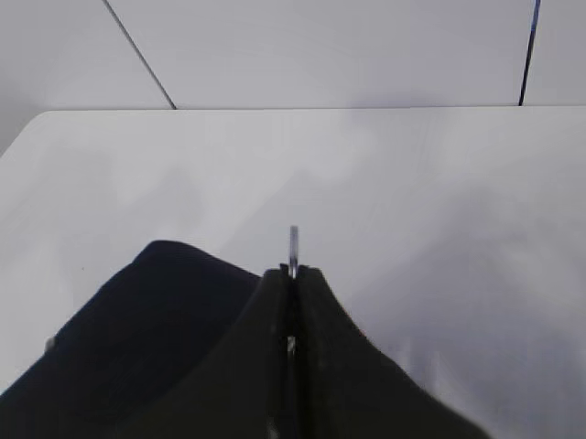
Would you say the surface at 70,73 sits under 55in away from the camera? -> Yes.
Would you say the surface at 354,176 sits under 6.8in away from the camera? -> No.
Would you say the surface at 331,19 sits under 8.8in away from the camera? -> No.
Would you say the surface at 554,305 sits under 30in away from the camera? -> Yes.
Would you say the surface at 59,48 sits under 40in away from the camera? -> Yes.
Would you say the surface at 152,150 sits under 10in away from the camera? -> No.
